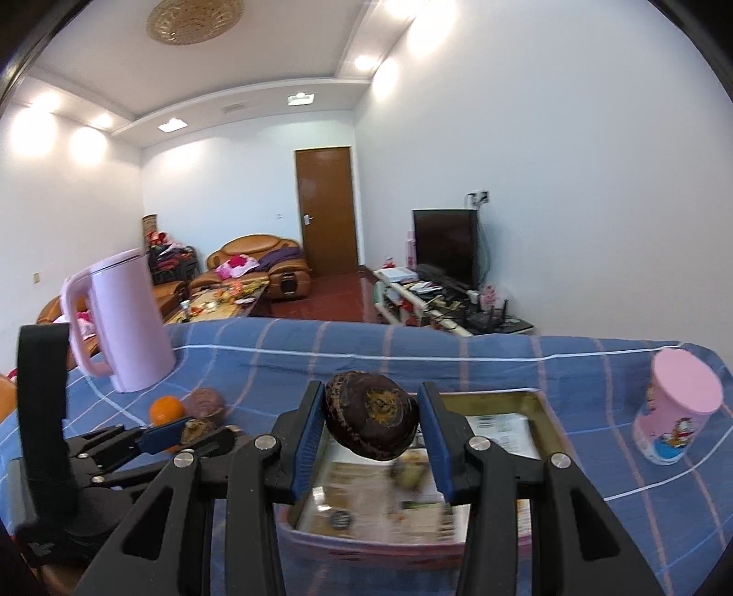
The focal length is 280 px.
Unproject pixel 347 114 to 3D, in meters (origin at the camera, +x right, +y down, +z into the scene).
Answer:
(-0.360, -3.295, 3.756)

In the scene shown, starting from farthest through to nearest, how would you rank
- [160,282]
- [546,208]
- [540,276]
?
[160,282]
[540,276]
[546,208]

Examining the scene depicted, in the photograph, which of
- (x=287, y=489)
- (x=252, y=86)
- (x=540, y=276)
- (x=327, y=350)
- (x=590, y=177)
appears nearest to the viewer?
(x=287, y=489)

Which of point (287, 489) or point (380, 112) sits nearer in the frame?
point (287, 489)

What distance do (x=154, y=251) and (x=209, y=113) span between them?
220.3 cm

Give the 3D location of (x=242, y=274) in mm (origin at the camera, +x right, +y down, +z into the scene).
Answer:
(-1568, -505, 3198)

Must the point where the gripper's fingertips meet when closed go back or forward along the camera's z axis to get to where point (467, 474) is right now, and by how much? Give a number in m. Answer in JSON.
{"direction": "back", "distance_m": 0.062}

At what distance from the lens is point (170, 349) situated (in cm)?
40.8

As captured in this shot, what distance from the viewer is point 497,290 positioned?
143.9 cm

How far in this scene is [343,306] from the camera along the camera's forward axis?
3.053 metres

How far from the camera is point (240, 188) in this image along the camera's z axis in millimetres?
3694

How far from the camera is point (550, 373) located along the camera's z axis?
0.259 meters

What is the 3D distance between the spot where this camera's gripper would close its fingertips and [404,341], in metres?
0.205

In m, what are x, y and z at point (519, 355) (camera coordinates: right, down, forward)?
(0.168, 0.044, 0.283)

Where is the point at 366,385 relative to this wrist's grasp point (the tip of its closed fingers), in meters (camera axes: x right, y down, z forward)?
(-0.002, -0.007, -0.014)

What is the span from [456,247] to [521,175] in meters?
0.601

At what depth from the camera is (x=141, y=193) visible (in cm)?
316.3

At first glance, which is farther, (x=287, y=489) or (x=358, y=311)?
(x=358, y=311)

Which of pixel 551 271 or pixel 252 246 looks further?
pixel 252 246

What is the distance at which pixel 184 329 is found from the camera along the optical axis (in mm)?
449

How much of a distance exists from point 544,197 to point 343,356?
1224 mm

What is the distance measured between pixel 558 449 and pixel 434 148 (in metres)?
2.185

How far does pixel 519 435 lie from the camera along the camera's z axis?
0.232 meters

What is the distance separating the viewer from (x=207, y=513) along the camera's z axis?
55 mm

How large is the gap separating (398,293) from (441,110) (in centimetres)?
145.7

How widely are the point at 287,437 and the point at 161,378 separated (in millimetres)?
437

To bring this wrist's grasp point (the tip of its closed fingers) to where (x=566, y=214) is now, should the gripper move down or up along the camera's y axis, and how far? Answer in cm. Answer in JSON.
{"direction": "up", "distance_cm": 46.5}
